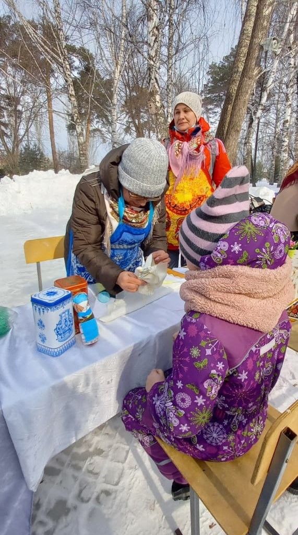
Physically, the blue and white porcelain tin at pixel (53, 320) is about 20.6 centimetres in length.
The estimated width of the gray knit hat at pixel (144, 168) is 21.9 centimetres.
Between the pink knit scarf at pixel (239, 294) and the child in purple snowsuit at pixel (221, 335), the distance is 11.2 centimetres.
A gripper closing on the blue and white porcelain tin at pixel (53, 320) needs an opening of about 11.7 centimetres.
